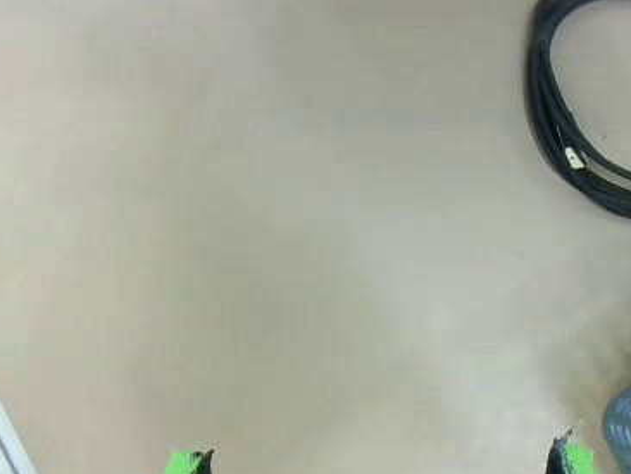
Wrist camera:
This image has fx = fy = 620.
The spot at 140,14 is how far from the camera?
37.5 cm

What's the distance to the spot at 138,421 from the camera position?
33.1 cm

dist the spot at 254,211 to the spot at 283,274?
4.0 cm

If I drew a straight line from the spot at 138,421 to the spot at 578,154, how long would it be?
28.9 cm

Tell me how far into the scene the spot at 254,211 sits, measured from the camera.
34.6 cm

Guess how far the spot at 171,362 is from the lens.
33.5 cm

What depth would a depth sensor at the camera report for the spot at 514,286?
32.7 cm

depth of the spot at 283,274
33.9 cm

